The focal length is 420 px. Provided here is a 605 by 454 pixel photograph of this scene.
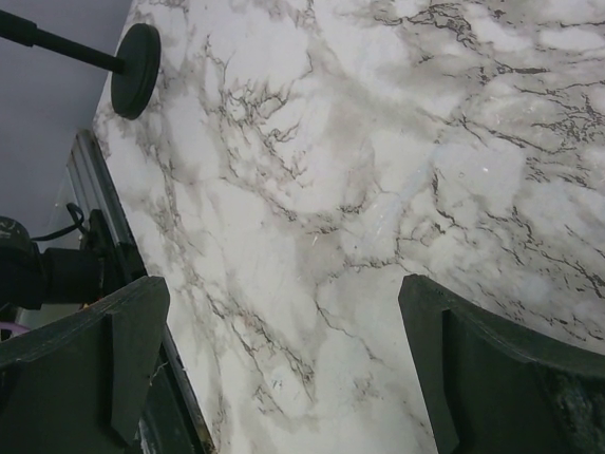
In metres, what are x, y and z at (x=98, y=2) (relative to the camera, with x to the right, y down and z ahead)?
(-0.279, -0.307, 0.561)

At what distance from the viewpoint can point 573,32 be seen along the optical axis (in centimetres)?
15.8

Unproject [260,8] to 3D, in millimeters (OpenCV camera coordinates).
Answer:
(-32, -167, 316)

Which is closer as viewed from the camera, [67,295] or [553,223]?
[553,223]

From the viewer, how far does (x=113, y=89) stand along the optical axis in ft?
1.630

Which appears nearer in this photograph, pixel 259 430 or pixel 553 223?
pixel 553 223

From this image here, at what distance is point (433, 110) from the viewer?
0.198 meters

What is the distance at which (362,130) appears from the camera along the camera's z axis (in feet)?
0.751

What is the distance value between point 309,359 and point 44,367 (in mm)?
177

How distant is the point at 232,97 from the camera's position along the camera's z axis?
1.088ft

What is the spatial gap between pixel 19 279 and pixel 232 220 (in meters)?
0.250

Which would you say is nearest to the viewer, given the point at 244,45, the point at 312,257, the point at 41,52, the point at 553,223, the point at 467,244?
the point at 553,223

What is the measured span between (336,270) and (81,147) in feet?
1.824

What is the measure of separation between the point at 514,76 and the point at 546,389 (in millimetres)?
150

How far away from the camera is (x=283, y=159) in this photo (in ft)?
0.904

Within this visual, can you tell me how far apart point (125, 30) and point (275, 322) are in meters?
0.484

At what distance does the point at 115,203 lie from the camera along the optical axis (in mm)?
518

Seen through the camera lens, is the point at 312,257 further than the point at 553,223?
Yes

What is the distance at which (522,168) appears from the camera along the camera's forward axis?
0.166m

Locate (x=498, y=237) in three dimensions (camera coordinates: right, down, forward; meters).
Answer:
(0.081, 0.004, 0.170)

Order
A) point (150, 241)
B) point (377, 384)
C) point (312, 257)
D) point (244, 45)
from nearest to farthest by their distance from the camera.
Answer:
1. point (377, 384)
2. point (312, 257)
3. point (244, 45)
4. point (150, 241)

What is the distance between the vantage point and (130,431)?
0.377 ft

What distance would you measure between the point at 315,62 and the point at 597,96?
0.530ft
